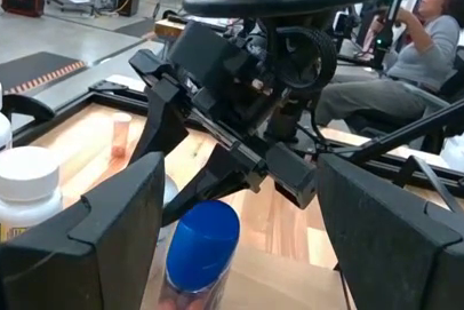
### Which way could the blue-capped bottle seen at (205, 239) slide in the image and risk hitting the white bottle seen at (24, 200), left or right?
left

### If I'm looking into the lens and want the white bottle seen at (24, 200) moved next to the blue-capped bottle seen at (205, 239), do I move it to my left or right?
left

